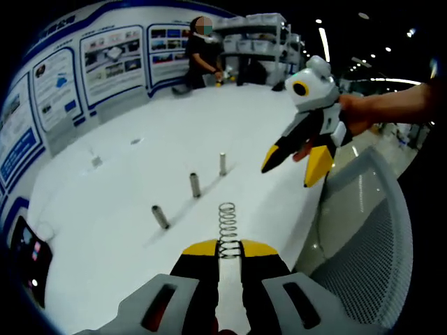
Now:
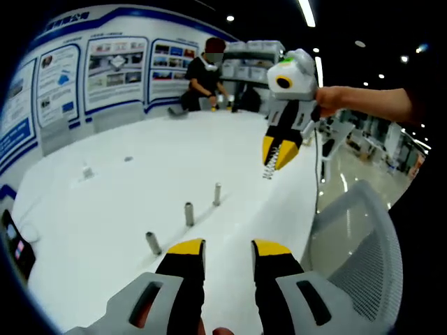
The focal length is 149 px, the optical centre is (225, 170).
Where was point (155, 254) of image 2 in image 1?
[163, 228]
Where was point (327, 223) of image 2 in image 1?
[337, 193]
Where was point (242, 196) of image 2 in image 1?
[249, 165]
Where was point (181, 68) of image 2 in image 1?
[180, 48]
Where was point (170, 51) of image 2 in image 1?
[167, 34]
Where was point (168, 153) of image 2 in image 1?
[174, 130]
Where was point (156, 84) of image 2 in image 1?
[157, 67]
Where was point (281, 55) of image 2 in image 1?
[283, 27]
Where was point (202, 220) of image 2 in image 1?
[209, 191]
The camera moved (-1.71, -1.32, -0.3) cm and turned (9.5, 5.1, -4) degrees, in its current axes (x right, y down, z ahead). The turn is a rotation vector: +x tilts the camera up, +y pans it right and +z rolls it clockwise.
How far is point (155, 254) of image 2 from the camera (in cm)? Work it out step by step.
In image 1: (163, 228)
Lens distortion: too large to triangulate
Depth by eye ≈ 20.5 cm
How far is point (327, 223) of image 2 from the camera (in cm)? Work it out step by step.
In image 1: (337, 193)
Lens distortion: too large to triangulate
Depth by eye ≈ 28.4 cm
